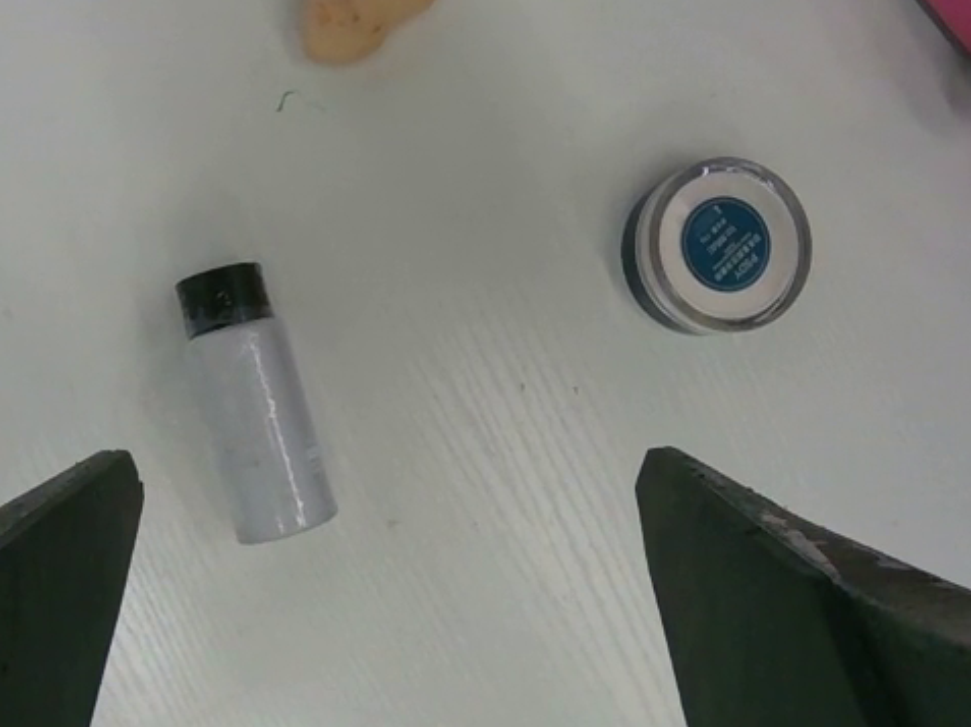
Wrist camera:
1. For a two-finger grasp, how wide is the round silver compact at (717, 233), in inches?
2.7
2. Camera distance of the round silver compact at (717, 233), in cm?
31.9
